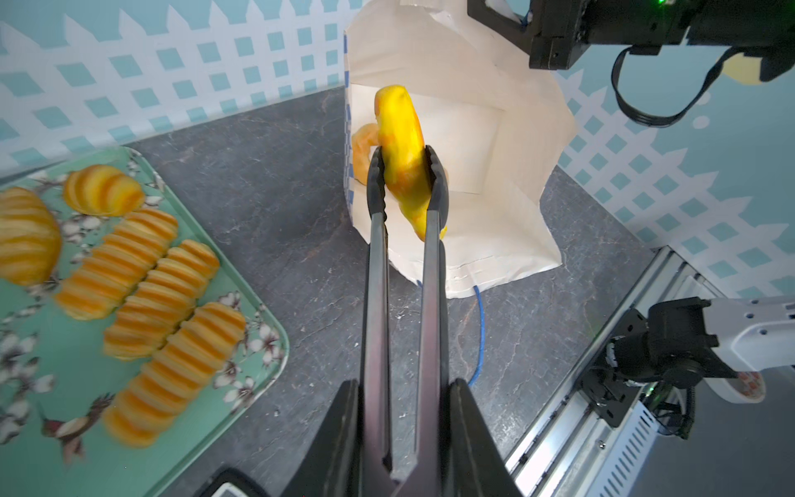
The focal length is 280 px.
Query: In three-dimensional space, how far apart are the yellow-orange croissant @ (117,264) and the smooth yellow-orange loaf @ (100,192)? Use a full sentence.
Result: The direct distance between the yellow-orange croissant @ (117,264) and the smooth yellow-orange loaf @ (100,192) works out to 4.6 inches.
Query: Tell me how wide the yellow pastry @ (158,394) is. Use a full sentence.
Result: The real-world width of the yellow pastry @ (158,394) is close to 2.4 inches.
